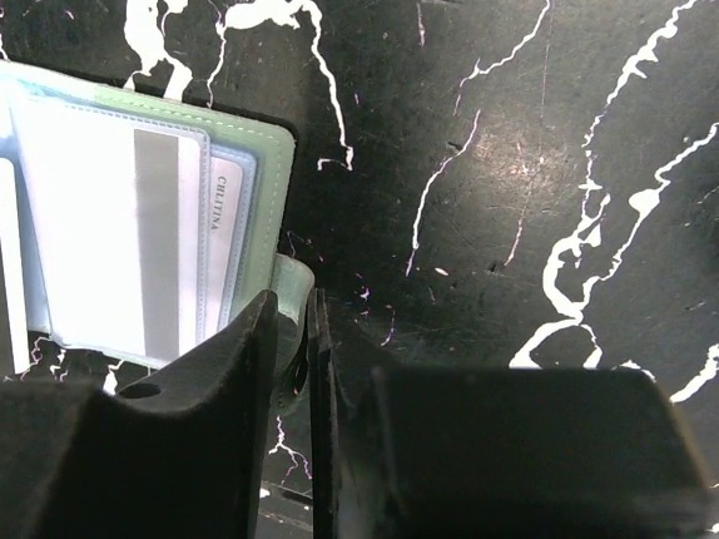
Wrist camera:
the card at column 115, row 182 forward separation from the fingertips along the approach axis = 0.025 m
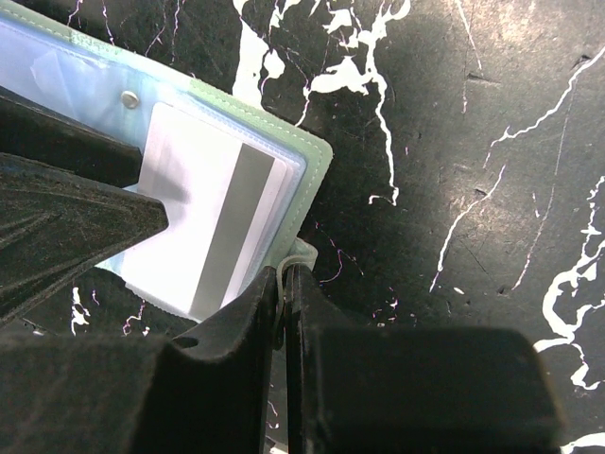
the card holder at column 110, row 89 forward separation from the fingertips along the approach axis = 0.048 m
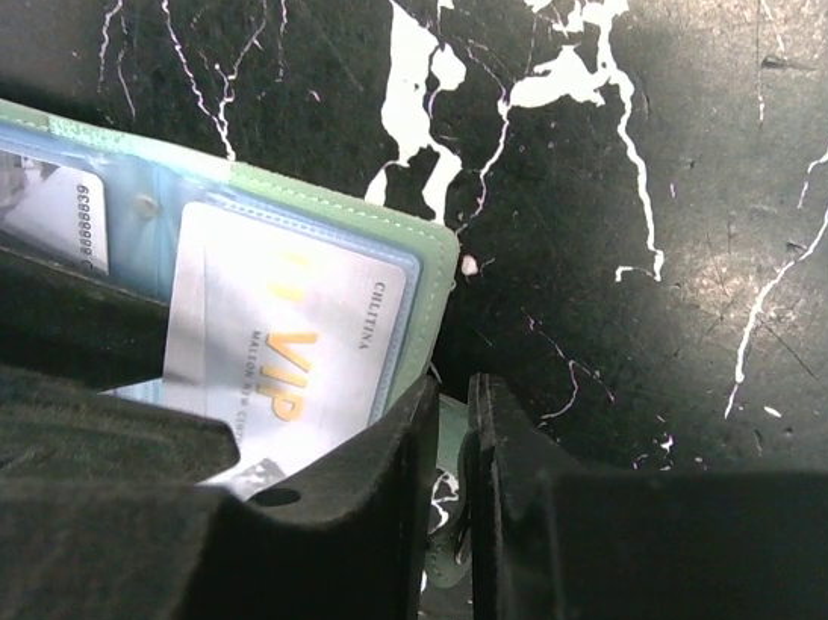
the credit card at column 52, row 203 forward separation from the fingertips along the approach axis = 0.032 m
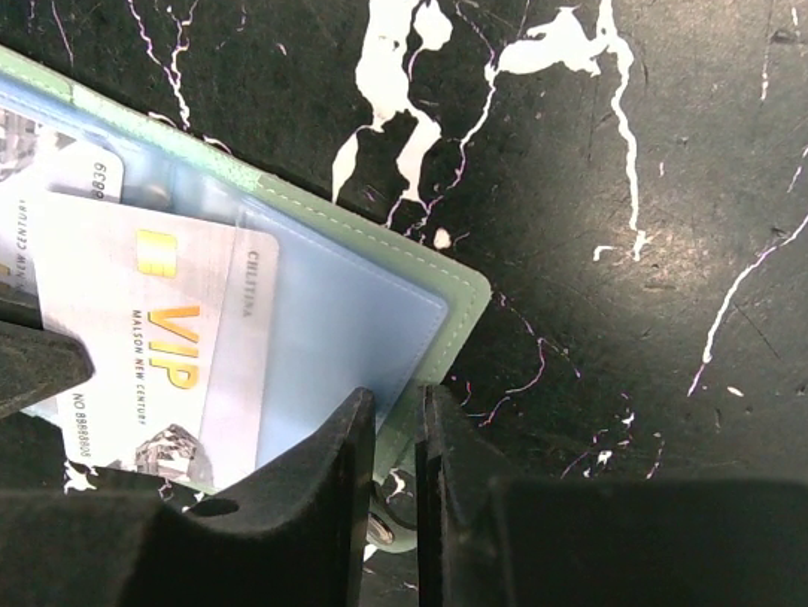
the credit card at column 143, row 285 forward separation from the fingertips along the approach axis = 0.015 m
